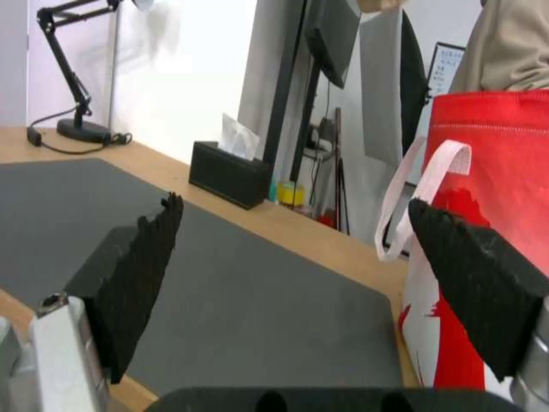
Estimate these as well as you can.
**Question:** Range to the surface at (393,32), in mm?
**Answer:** 1502 mm

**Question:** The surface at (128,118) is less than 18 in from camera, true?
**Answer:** No

